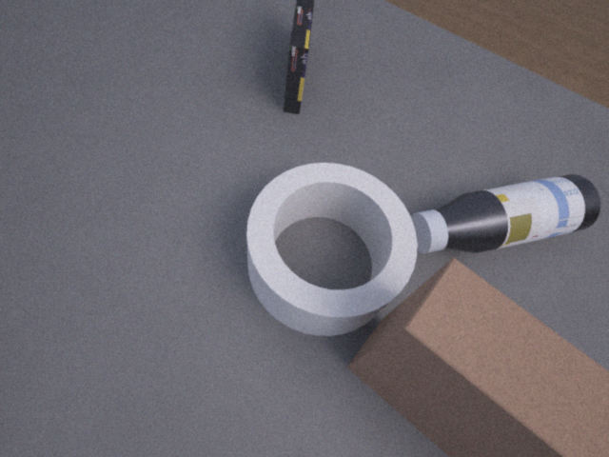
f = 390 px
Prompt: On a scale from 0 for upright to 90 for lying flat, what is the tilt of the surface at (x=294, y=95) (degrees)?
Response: 0°

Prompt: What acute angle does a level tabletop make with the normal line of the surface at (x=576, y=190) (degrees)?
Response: 89°

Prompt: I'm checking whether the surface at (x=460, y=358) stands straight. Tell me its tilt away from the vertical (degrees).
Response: 90°

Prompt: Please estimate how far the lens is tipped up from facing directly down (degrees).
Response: 29°

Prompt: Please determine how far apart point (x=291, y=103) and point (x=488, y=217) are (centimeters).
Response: 19 cm

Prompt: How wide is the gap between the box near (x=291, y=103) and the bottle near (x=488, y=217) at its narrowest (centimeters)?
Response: 14 cm

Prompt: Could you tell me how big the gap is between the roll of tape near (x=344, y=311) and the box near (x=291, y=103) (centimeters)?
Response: 9 cm

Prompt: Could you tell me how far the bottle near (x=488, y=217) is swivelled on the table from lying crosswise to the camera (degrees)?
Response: 15°

